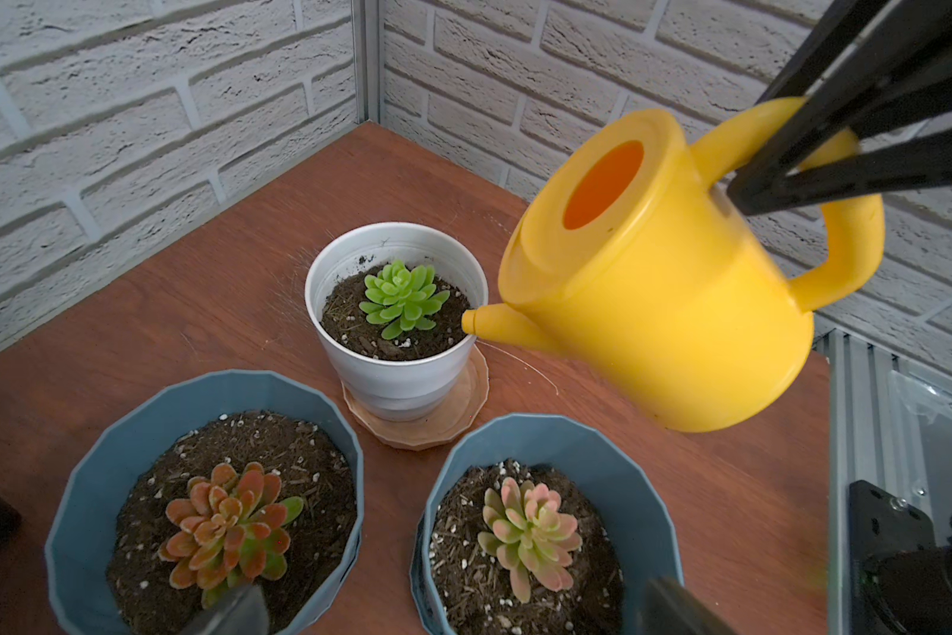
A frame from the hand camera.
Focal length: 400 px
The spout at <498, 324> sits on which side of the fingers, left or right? right
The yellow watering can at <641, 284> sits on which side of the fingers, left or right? right
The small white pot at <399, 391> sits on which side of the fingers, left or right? left
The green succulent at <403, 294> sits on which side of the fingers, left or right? left
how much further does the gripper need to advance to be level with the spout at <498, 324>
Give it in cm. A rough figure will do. 11 cm
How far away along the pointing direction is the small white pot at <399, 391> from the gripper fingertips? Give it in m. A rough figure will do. 0.20 m
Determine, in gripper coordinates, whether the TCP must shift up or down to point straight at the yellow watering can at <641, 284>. up
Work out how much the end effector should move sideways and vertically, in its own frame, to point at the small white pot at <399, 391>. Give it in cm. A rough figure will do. left 4 cm and down 6 cm
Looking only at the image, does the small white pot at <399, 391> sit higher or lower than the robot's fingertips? higher
